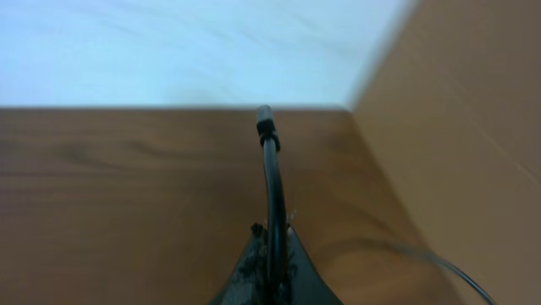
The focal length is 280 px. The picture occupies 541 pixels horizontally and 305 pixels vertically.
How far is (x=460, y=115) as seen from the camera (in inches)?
13.88

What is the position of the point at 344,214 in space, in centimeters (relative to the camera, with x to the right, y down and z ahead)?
(10.7, 9.0, 40.1)

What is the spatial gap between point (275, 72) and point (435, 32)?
0.23 m

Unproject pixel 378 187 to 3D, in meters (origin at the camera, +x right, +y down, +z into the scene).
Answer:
(0.176, 0.058, 0.452)

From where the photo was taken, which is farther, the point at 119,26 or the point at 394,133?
the point at 394,133

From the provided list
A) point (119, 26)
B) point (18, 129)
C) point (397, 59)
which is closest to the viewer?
point (119, 26)

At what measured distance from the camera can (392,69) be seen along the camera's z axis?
0.45m

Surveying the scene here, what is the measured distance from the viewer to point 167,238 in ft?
1.03

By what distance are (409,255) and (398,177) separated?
124mm

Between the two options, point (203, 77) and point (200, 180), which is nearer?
point (200, 180)

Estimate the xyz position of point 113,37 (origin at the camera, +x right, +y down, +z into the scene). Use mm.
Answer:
(-189, -138, 325)

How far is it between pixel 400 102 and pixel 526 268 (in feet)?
0.84

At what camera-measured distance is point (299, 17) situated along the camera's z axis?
1.226 feet

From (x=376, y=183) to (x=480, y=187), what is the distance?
14.7 centimetres

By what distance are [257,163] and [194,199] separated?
0.363ft

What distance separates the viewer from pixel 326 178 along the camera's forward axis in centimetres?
43.5

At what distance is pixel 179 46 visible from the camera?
357 millimetres

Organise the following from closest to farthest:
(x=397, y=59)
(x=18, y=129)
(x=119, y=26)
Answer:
(x=119, y=26), (x=18, y=129), (x=397, y=59)

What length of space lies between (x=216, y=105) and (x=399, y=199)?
33.8 cm

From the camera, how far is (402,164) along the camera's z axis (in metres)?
0.44

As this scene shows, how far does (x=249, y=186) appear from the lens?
1.268 ft

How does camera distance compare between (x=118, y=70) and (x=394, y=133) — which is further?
(x=394, y=133)

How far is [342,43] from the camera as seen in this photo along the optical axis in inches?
16.91
